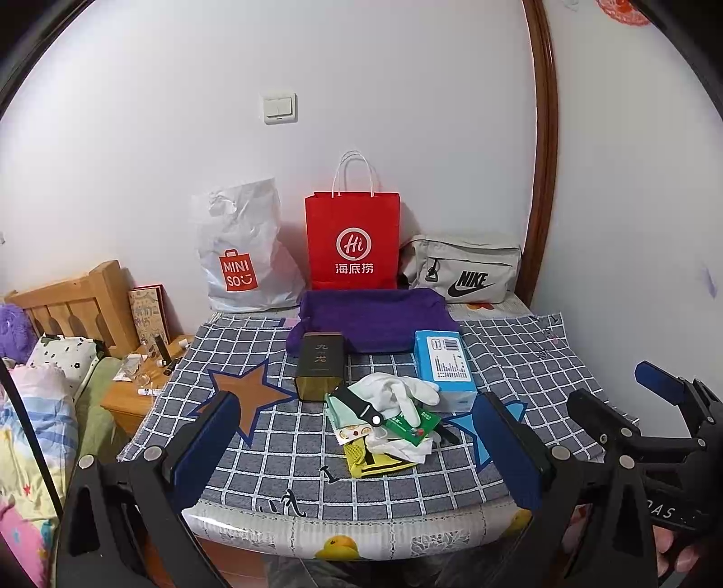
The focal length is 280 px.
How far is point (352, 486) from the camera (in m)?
0.318
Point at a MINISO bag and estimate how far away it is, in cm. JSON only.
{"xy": [240, 253], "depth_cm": 56.8}
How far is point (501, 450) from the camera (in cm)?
8.1
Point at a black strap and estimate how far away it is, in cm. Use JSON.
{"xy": [359, 407], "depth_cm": 38.4}
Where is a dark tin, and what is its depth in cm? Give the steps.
Pixel: (321, 366)
Edge pixels: (296, 367), (345, 368)
Apparent span = sqrt((345 - 296)^2 + (368 - 367)^2) = 49 px
Real span ≈ 7.9 cm
Depth = focal length * real span / apparent span = 280 * 7.9 / 49 = 45.1 cm
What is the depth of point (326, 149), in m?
0.644
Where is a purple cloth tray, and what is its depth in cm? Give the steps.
Pixel: (374, 316)
Edge pixels: (296, 324), (451, 318)
Apparent span = sqrt((451 - 296)^2 + (324 - 318)^2) = 155 px
Real span ≈ 35.1 cm
Depth = focal length * real span / apparent span = 280 * 35.1 / 155 = 63.4 cm
